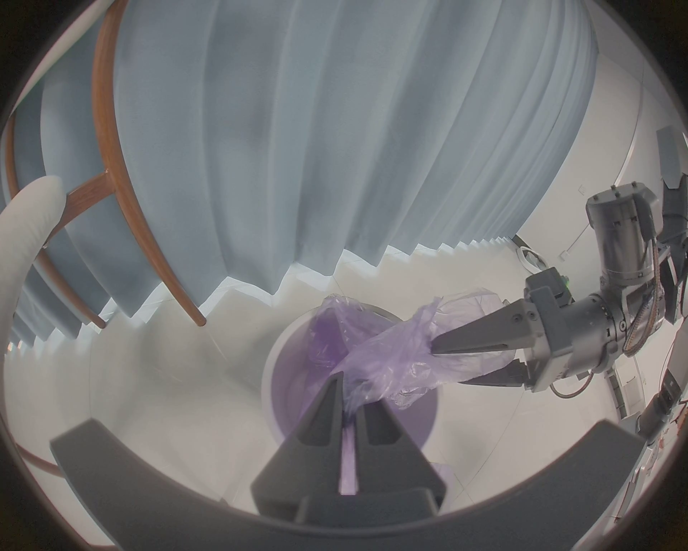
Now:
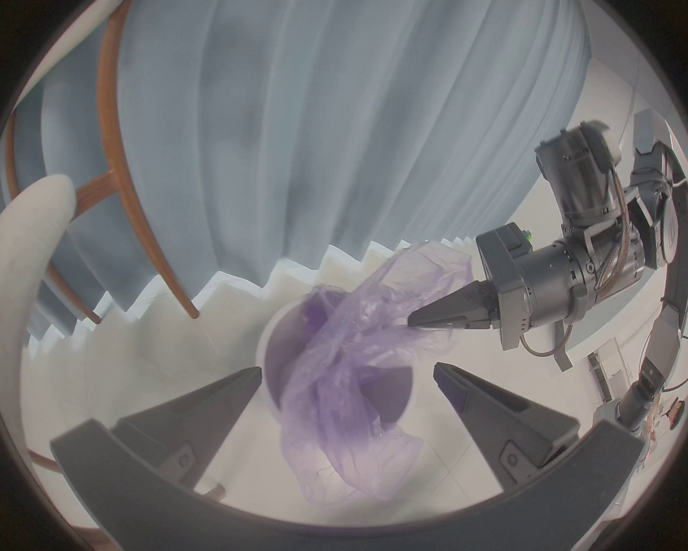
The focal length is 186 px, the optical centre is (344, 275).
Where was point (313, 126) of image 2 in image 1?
[326, 122]
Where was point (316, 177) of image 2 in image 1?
[330, 177]
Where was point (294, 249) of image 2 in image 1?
[307, 254]
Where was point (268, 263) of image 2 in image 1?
[279, 268]
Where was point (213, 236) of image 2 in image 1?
[222, 240]
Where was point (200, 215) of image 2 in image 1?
[207, 219]
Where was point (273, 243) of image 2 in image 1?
[285, 247]
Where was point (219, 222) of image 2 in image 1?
[227, 225]
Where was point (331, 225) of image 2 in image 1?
[346, 229]
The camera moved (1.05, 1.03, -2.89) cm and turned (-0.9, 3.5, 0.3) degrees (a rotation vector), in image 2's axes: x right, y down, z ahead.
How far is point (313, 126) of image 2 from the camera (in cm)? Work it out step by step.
In image 1: (326, 122)
Lens distortion: too large to triangulate
Estimated depth ≈ 29.1 cm
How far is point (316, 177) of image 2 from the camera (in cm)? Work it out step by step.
In image 1: (330, 177)
Lens distortion: too large to triangulate
Estimated depth ≈ 36.6 cm
